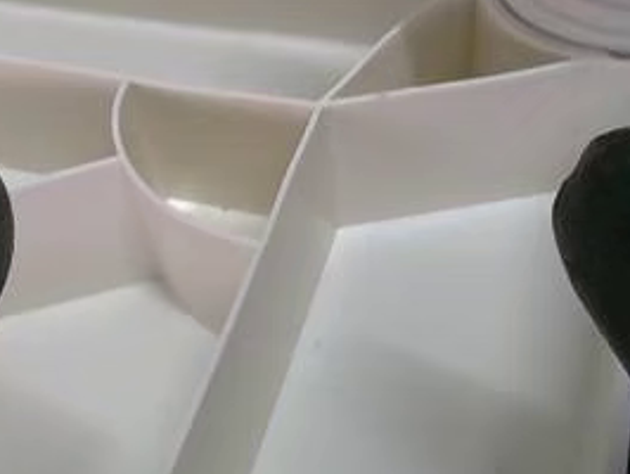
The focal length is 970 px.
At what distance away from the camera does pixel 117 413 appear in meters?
0.17

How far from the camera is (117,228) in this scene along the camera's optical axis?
0.17 m

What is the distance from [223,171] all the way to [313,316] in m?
0.03

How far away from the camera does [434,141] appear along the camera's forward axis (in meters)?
0.18

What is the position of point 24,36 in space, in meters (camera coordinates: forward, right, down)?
(0.237, -0.074, -0.051)

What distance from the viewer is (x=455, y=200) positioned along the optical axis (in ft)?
0.62

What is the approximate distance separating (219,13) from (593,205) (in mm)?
147

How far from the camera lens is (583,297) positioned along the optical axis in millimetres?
105

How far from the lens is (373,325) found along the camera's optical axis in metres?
0.18

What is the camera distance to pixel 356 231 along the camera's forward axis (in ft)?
0.62

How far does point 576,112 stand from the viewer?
0.18 metres

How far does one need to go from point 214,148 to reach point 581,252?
0.10 meters

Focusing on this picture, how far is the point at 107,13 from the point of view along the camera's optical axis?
9.40 inches

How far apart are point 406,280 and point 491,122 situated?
33mm

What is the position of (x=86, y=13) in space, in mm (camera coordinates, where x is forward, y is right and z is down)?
(240, -59, -58)

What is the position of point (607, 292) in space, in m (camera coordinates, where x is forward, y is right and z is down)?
(0.100, 0.028, 0.005)
